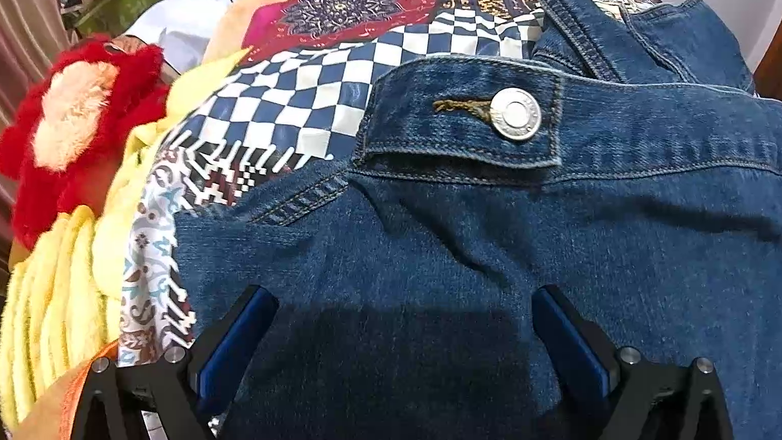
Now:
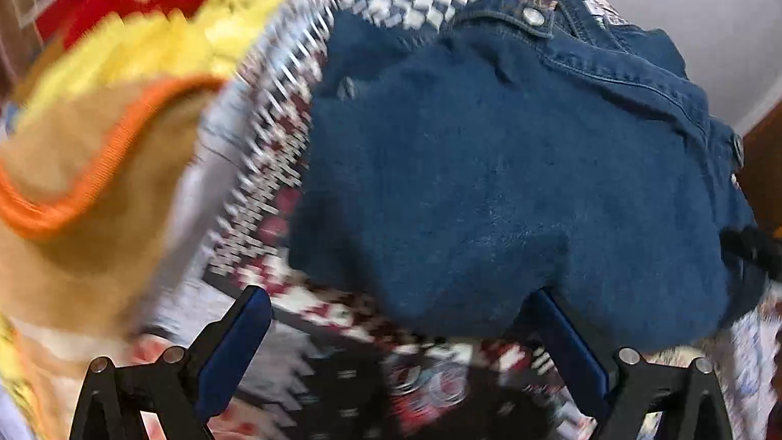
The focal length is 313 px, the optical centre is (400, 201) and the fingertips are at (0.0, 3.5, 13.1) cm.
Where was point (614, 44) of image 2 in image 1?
[650, 56]
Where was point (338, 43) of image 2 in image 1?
[190, 285]
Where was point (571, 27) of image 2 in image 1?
[579, 53]
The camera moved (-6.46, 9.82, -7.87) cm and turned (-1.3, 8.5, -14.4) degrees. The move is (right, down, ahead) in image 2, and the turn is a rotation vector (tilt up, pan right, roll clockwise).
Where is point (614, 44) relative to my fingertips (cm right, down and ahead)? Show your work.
Same point in image 1: (650, 56)
Lens distortion: too large to triangulate
Depth by eye ≈ 20.3 cm
Right of the camera ≈ 19.1 cm
Down from the camera ≈ -13.9 cm
Offset = (right, down, depth) - fingertips = (19.1, -13.9, 20.3) - (0.0, 3.5, 13.1) = (19.1, -17.4, 7.2) cm
Would the fingertips close on that exact spot? no
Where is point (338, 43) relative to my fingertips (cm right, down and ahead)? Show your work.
Same point in image 1: (190, 285)
Lens distortion: too large to triangulate
Depth by eye ≈ 16.2 cm
Right of the camera ≈ -3.5 cm
Down from the camera ≈ -9.1 cm
Offset = (right, down, depth) - fingertips = (-3.5, -9.1, 16.2) - (0.0, 3.5, 13.1) = (-3.5, -12.6, 3.1) cm
Would the fingertips close on that exact spot? no
